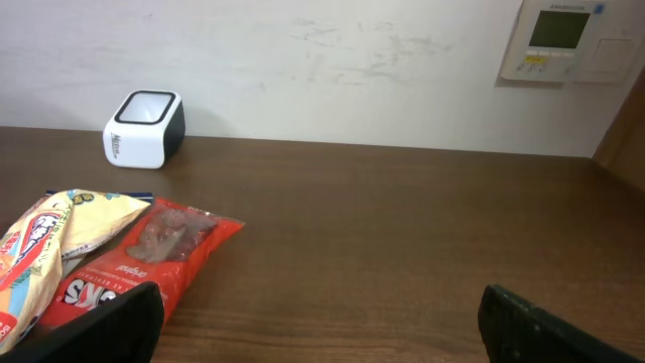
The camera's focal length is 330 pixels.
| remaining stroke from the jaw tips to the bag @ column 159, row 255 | 6.7 in. |
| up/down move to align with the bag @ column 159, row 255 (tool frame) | Down: 4.6 in. |
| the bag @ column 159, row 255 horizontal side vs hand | Left. |
